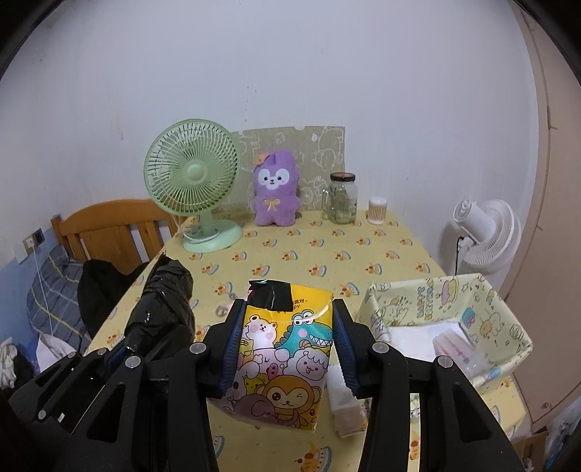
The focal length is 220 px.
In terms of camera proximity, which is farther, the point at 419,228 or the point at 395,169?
the point at 419,228

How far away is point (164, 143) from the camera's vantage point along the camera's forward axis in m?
0.357

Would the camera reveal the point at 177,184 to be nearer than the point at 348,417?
No

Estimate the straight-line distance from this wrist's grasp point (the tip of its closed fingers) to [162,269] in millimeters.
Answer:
90

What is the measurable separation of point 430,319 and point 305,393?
0.272 meters

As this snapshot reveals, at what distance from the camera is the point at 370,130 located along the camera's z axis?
0.590 meters

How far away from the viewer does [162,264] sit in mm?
140

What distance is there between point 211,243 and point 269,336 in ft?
1.598

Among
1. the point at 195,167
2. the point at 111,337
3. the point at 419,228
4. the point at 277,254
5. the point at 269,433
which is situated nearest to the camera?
the point at 269,433

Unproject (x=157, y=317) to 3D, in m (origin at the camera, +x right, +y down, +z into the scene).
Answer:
(-0.074, 0.039, 0.107)

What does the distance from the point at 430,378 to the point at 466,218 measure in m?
0.711

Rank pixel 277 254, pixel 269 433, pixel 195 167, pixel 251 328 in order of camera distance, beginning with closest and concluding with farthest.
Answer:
pixel 251 328 → pixel 269 433 → pixel 195 167 → pixel 277 254

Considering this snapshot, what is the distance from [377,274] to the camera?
417 mm

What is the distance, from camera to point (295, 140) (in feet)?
2.036

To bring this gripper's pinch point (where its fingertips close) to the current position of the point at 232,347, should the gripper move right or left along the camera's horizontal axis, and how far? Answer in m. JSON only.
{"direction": "left", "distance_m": 0.024}

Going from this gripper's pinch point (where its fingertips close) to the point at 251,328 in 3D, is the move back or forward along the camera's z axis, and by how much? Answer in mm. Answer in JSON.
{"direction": "back", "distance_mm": 28}

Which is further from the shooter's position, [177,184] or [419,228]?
[419,228]

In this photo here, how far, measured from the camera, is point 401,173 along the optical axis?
2.135 feet

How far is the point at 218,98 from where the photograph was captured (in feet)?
1.798

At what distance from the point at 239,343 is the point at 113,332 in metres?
0.378

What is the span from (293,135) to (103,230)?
2.897ft

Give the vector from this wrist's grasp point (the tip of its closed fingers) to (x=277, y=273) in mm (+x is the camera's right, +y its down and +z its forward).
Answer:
(-24, 13, 315)

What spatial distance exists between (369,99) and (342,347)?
0.709m

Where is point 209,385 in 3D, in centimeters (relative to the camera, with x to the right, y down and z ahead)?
(-2.7, 4.6, 6.2)

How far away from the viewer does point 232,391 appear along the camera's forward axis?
0.275ft

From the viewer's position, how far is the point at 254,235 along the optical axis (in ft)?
1.973

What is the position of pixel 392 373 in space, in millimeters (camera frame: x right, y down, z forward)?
(35, 42, 60)
